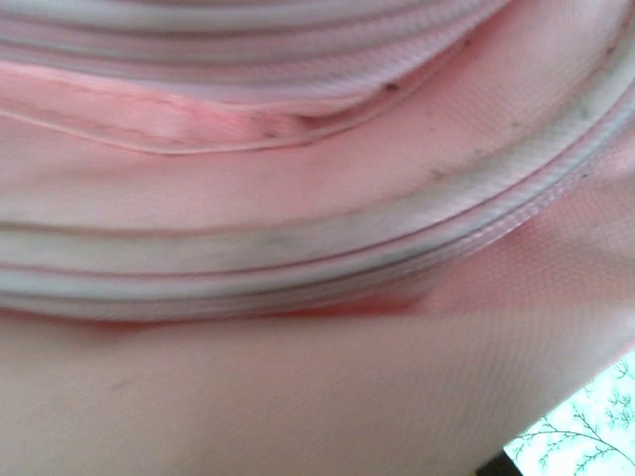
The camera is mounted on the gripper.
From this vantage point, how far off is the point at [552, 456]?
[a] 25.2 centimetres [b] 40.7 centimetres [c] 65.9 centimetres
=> [a] 25.2 centimetres
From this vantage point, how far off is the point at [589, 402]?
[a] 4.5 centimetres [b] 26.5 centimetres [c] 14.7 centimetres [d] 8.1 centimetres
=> [b] 26.5 centimetres
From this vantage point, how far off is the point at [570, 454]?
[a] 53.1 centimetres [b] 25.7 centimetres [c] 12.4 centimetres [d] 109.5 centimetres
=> [b] 25.7 centimetres
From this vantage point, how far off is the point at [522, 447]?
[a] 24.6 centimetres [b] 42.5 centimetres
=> [a] 24.6 centimetres
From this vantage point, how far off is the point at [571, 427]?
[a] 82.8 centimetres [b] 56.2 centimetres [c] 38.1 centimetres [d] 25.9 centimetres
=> [d] 25.9 centimetres
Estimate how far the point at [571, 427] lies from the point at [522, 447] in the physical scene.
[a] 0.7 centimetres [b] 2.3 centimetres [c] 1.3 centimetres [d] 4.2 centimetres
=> [d] 4.2 centimetres
